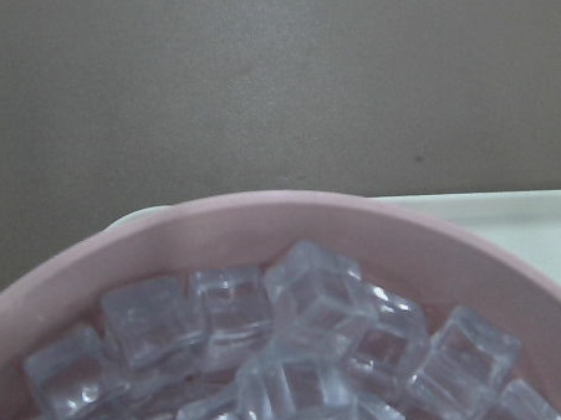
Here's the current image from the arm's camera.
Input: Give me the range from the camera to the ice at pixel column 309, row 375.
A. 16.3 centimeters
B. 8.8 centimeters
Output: A
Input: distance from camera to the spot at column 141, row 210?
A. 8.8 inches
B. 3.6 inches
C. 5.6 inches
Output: A
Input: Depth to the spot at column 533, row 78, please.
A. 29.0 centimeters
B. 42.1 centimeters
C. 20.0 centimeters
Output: A
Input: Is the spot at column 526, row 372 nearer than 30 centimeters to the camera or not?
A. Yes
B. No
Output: A
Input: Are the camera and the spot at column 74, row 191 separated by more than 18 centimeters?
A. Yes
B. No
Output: A
